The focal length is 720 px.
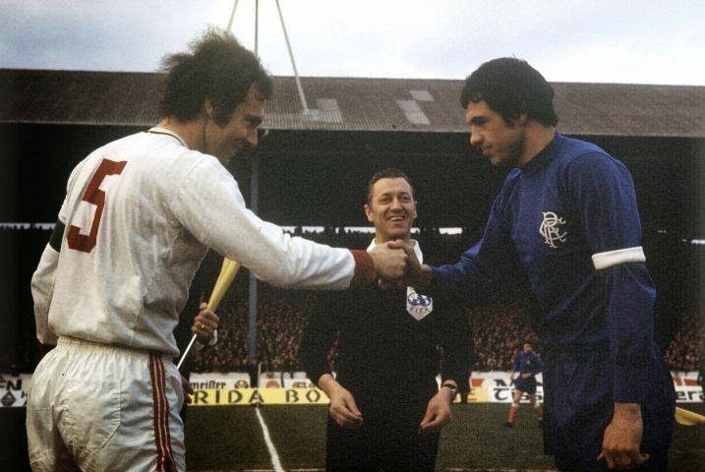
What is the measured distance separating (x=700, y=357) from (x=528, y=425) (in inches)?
325

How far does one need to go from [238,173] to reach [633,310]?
1895 cm

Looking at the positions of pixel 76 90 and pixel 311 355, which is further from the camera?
pixel 76 90

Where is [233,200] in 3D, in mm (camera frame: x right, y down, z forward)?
(-395, -119, 2406)

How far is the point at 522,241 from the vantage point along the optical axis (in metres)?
2.93

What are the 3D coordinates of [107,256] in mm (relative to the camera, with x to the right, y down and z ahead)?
(-829, 68, 2453)

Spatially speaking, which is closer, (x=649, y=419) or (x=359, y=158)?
(x=649, y=419)

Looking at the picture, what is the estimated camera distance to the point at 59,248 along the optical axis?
2777 millimetres

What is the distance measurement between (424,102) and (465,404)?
27.3 ft

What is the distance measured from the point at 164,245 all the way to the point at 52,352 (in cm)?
58

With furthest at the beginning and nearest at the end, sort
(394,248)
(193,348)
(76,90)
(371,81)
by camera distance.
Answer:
(371,81) → (76,90) → (193,348) → (394,248)

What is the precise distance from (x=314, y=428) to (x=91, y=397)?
35.3 feet

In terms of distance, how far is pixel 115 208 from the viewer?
2459 millimetres

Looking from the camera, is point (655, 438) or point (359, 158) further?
point (359, 158)

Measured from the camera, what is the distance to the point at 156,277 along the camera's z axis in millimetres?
2477

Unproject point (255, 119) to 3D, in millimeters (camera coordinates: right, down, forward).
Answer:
(-402, -481, 2992)

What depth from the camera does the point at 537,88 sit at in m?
3.13

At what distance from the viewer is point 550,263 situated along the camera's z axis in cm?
279

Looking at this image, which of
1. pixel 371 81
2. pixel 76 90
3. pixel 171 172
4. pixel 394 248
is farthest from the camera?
pixel 371 81

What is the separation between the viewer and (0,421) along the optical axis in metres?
13.3

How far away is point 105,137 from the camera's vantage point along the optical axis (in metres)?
18.0

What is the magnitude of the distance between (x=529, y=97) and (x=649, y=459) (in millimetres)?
1521

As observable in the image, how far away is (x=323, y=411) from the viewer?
14.9 metres
